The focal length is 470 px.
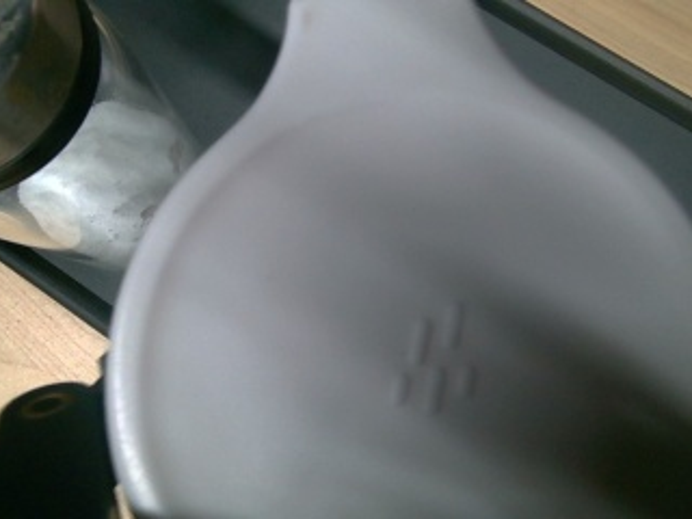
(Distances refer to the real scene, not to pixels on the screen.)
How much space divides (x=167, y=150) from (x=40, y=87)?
6.8 cm

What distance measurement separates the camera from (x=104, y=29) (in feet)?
0.405

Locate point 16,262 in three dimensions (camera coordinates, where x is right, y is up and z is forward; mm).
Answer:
(-160, -2, 229)

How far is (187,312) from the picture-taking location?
2.51 inches

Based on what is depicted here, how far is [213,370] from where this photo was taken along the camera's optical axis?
2.44 inches

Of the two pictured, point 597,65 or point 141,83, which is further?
point 597,65

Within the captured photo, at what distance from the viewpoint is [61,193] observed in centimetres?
12.7

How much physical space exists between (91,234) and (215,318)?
0.383ft

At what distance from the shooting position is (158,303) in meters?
0.064

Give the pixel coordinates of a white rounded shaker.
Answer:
[437,325]

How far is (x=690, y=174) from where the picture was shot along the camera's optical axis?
0.804 feet

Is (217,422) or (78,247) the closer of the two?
(217,422)

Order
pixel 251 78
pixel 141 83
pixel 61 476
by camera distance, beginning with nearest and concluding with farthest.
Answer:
pixel 61 476
pixel 141 83
pixel 251 78

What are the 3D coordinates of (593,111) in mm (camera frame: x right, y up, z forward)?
(134, 80, 251)

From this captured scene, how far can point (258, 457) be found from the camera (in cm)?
6.0

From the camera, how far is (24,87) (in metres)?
0.098

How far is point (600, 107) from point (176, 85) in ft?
0.745
